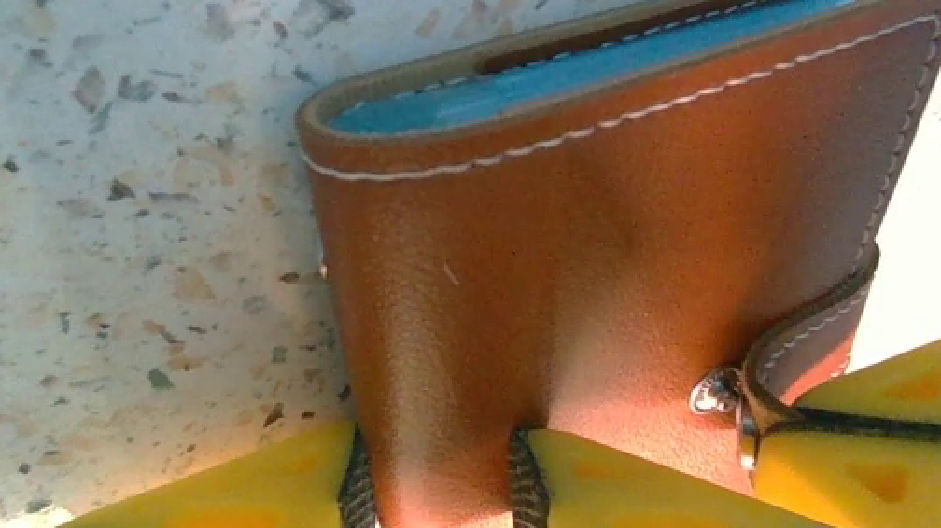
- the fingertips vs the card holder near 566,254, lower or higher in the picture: Lower.
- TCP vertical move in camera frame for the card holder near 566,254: Up.
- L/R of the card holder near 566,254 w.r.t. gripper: Right.
